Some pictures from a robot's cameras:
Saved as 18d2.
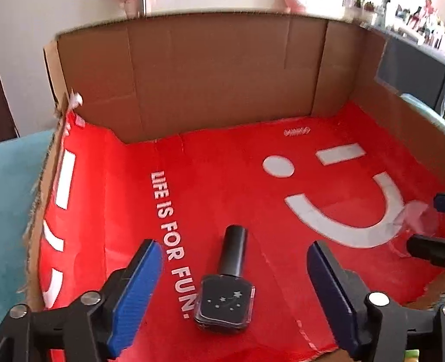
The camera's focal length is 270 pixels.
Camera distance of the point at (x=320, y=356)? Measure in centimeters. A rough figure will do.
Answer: 13
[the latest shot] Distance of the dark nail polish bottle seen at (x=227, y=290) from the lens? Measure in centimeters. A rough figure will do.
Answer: 15
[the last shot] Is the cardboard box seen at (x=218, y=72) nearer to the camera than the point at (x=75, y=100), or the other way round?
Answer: point at (x=75, y=100)
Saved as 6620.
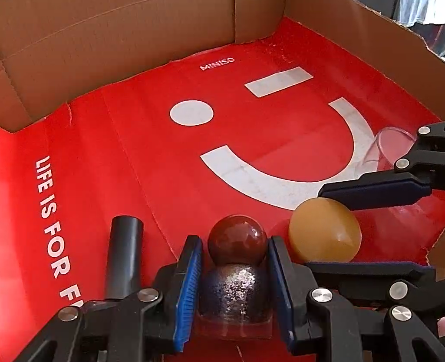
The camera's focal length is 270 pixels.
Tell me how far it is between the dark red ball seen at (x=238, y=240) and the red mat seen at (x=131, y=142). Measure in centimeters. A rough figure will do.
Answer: 11
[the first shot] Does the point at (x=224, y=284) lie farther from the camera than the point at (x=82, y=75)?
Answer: no
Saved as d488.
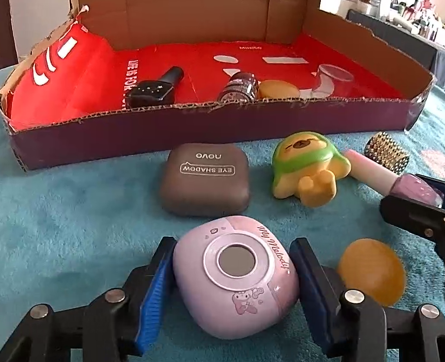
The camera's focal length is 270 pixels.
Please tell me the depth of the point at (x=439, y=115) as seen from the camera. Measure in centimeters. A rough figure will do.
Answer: 28
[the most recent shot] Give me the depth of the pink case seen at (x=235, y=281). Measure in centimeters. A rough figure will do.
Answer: 9
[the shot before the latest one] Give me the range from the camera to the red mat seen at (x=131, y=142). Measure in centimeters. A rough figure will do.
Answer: 17
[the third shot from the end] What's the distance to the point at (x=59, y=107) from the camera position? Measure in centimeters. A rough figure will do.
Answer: 20
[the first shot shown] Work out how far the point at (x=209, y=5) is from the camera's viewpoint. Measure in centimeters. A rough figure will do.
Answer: 97
